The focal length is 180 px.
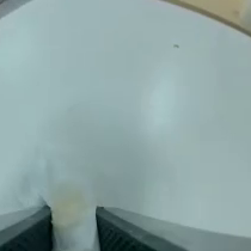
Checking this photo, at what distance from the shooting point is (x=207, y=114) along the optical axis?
18.8 cm

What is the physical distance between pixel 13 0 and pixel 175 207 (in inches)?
118.42

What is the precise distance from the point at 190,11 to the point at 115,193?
1.287 feet

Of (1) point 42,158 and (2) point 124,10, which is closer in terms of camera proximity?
(1) point 42,158

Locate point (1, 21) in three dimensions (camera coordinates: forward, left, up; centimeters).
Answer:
(20.9, 18.0, 16.6)

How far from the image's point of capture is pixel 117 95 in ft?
0.56

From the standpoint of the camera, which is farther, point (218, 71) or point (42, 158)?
point (218, 71)

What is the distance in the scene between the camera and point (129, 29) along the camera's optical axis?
0.25m

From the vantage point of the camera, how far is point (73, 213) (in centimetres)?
9.9

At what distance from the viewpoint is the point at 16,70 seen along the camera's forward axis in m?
0.16

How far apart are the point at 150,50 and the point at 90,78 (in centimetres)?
9.6

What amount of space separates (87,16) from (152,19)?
0.11 meters

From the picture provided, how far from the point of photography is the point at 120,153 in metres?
0.14

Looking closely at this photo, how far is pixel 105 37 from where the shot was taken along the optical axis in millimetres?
224

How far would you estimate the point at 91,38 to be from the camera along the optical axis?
216 mm

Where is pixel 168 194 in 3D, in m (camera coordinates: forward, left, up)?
(0.132, -0.032, -0.049)

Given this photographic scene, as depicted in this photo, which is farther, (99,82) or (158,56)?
(158,56)

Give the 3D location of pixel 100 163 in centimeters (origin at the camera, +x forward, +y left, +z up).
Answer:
(13.1, 1.7, -2.8)

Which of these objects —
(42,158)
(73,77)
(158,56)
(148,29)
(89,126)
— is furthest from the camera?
(148,29)

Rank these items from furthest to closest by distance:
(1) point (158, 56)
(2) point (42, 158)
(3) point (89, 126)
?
1. (1) point (158, 56)
2. (3) point (89, 126)
3. (2) point (42, 158)

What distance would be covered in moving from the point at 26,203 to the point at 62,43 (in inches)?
7.25

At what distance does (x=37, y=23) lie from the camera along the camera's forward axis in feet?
0.72

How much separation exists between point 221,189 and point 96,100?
13.0 centimetres
